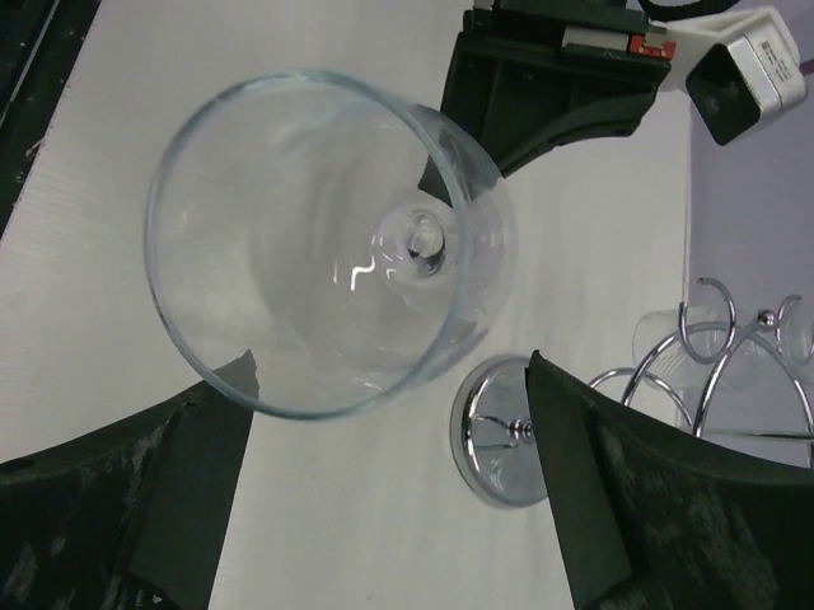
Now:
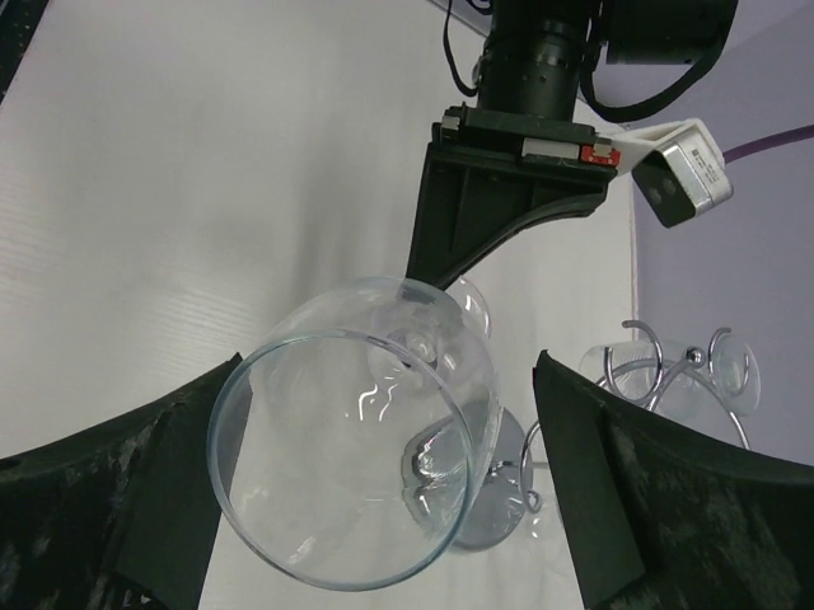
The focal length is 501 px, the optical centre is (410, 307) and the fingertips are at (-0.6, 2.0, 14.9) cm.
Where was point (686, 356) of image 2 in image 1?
[757, 319]
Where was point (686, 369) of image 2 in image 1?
[753, 333]
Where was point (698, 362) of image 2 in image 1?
[770, 326]
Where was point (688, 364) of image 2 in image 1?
[759, 327]
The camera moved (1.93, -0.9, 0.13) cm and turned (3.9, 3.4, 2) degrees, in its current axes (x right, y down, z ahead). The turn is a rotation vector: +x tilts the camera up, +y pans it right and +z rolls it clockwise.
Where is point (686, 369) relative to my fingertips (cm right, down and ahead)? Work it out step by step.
Match in image 1: (753, 333)
Lens distortion: too large to triangulate
Estimated depth ≈ 28.5 cm
Right of the camera ≈ 15.9 cm
Down from the camera ≈ 3.5 cm
Offset = (right, down, depth) - fingertips = (15.9, 3.5, 28.5) - (-0.6, 2.0, 14.9) = (16.5, 1.5, 13.6) cm
Would closing now pinch that exact spot? no
